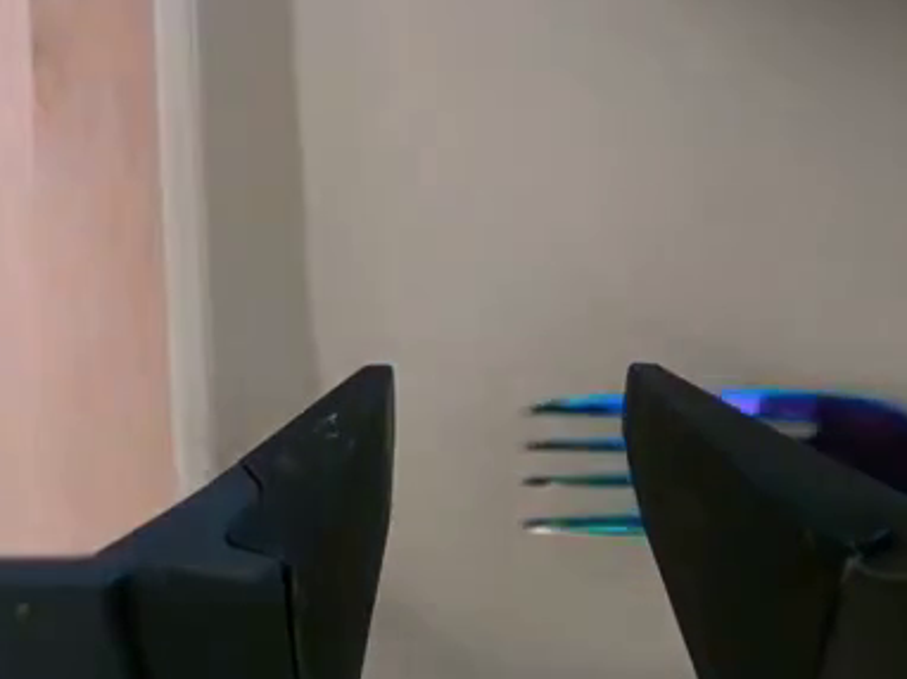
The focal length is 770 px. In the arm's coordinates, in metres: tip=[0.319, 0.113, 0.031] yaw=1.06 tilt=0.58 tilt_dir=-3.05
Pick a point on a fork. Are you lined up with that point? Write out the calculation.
Fork: pixel (872, 435)
Going straight down, the gripper lands at: (568, 401)
Error right in the image ~ 0.050 m
Error up in the image ~ -0.006 m
Image right, in the arm's axes = (cos(yaw), sin(yaw)) = (cos(1.06), sin(1.06)) = (0.489, 0.872)
Image up, in the arm's axes = (-sin(yaw), cos(yaw)) = (-0.872, 0.489)
Move = error right * image right + error up * image up = 0.050 * (0.489, 0.872) + (-0.006) * (-0.872, 0.489) = (0.030, 0.041) m
New position = tip + move = (0.319, 0.113) + (0.030, 0.041) = (0.349, 0.154) m
Length of the move = sqrt(0.030**2 + 0.041**2) = 0.051 m
Lined up (within 0.02 m)? 0.051 >= 0.02, so no
